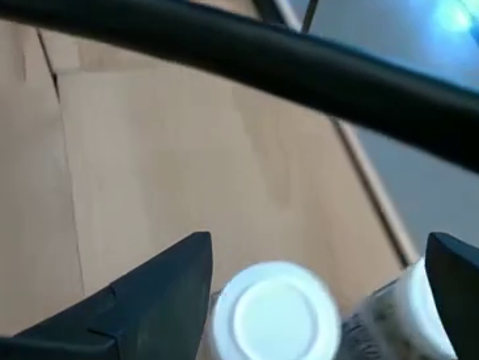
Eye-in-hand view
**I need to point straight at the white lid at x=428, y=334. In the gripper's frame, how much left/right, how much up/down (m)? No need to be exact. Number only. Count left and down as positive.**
-0.04, 0.05

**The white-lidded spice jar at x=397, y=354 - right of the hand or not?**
yep

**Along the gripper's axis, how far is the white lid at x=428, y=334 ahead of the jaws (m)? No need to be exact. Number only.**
0.03

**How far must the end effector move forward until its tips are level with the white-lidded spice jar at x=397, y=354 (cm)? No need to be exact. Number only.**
4

